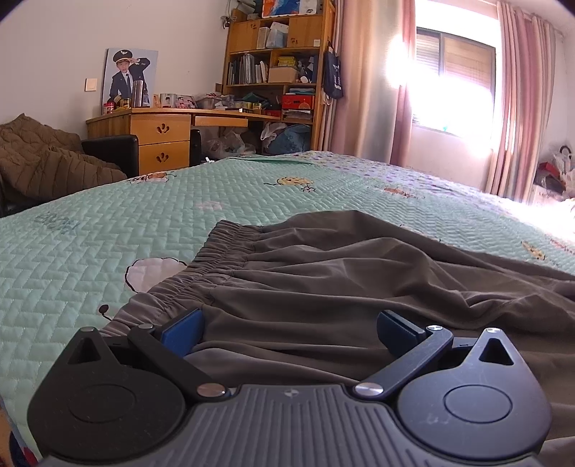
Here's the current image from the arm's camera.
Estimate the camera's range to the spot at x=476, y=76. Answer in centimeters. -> 201.3 cm
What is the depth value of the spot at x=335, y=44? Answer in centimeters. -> 186.8 cm
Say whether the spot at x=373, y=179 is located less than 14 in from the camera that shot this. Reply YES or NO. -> NO
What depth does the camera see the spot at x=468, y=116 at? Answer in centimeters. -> 208.8 cm
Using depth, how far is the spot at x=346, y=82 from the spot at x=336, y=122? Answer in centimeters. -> 40.3 cm
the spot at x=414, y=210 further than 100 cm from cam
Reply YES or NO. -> NO
